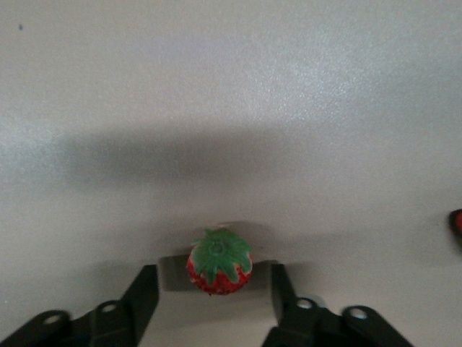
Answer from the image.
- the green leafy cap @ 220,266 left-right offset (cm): 0.5 to the right
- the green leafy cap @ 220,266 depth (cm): 13.2
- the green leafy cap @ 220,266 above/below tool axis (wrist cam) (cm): 2.0 up
